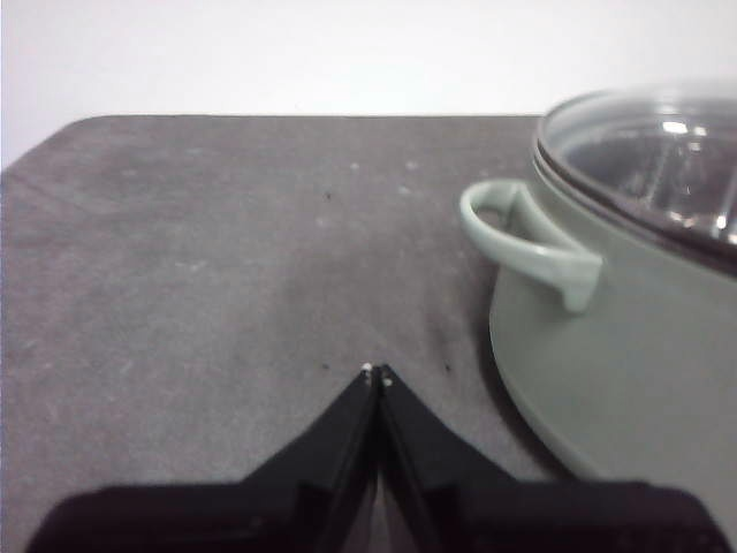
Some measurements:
Q: Depth to the spot at column 367, row 38, please. (Unit: inches) Leave out the unit.
A: 27.8
Q: Depth to the spot at column 249, row 250, please. (Unit: inches) Leave out the unit.
A: 16.7
Q: Depth to the spot at column 682, row 28, please. (Unit: inches) Leave out the unit.
A: 28.2
Q: Depth to the spot at column 126, row 88, please. (Unit: inches) Leave out the unit.
A: 28.4
Q: Depth to the spot at column 705, row 168, please. (Unit: inches) Leave out the unit.
A: 12.1
Q: Depth to the spot at column 397, row 73, please. (Unit: inches) Leave out the unit.
A: 28.8
Q: Camera distance of the spot at column 305, row 364? (Unit: inches) Leave out the unit.
A: 12.3
Q: I'm wondering how far the spot at column 397, row 73 is from the spot at column 126, row 88. (Unit: inches) Leave out the unit.
A: 14.7
